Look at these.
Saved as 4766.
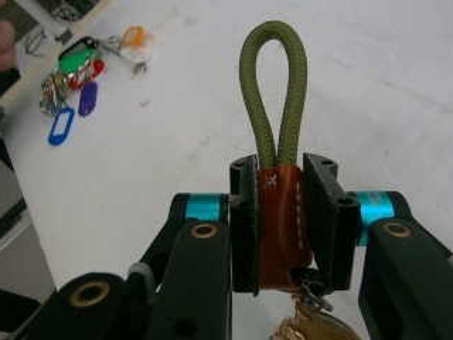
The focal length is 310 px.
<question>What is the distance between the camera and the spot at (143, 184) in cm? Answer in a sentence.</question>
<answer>Judging by eye, the spot at (143, 184) is 24.6 centimetres from the camera.</answer>
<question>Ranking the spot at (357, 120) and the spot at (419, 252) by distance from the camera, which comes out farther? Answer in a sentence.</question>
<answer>Of the spot at (357, 120) and the spot at (419, 252), the more remote from the camera is the spot at (357, 120).</answer>
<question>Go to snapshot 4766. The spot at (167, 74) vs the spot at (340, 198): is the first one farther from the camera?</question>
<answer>yes</answer>
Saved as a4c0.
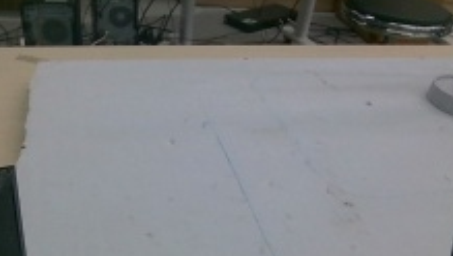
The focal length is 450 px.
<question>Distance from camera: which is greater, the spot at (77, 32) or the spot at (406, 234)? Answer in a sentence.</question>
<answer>Comparing the spot at (77, 32) with the spot at (406, 234), the object at greater depth is the spot at (77, 32).</answer>
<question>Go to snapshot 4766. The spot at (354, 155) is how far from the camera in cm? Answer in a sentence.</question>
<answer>The distance from the camera to the spot at (354, 155) is 18.0 centimetres.</answer>
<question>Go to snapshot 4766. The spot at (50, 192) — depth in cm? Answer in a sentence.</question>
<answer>Judging by eye, the spot at (50, 192) is 29.5 centimetres from the camera.</answer>
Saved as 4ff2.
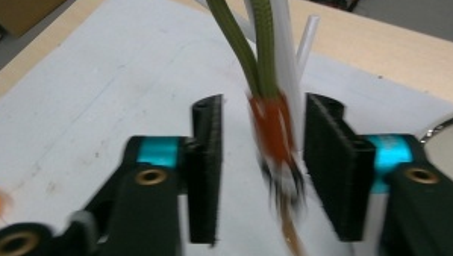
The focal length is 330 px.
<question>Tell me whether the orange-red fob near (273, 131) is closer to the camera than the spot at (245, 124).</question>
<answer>yes</answer>
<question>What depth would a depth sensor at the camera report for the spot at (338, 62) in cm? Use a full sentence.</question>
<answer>The distance between the camera and the spot at (338, 62) comes out to 32.0 centimetres.</answer>
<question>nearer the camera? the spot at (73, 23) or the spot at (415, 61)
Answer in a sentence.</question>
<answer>The spot at (73, 23) and the spot at (415, 61) differ in depth, and the closer of them is the spot at (415, 61).</answer>
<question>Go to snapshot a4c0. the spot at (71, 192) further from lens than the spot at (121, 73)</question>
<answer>no</answer>
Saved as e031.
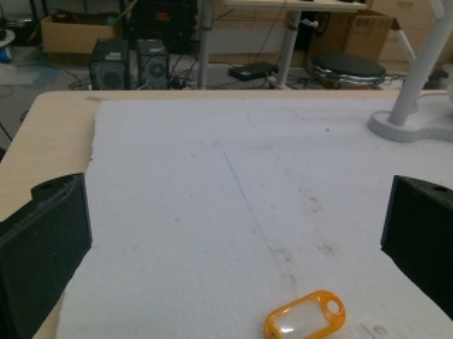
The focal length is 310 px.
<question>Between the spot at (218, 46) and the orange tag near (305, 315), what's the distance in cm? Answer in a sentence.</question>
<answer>As the crow flies, the spot at (218, 46) to the orange tag near (305, 315) is 252.6 centimetres.</answer>
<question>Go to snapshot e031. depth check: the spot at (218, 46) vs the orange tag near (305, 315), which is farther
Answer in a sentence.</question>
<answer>Between the spot at (218, 46) and the orange tag near (305, 315), the more distant from the lens is the spot at (218, 46).</answer>
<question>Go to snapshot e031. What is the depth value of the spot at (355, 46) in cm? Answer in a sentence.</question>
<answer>The spot at (355, 46) has a depth from the camera of 236.9 centimetres.</answer>
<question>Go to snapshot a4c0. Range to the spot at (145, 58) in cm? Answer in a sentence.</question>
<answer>In camera coordinates, the spot at (145, 58) has a depth of 45.1 centimetres.</answer>
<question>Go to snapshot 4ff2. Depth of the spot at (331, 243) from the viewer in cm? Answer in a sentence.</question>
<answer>The range from the camera to the spot at (331, 243) is 24.9 centimetres.</answer>
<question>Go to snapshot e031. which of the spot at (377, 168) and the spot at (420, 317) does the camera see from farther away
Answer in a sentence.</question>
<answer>For the spot at (377, 168) versus the spot at (420, 317), the deeper object is the spot at (377, 168).</answer>
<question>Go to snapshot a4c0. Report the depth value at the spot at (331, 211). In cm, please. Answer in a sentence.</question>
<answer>The camera is separated from the spot at (331, 211) by 26.7 centimetres.</answer>
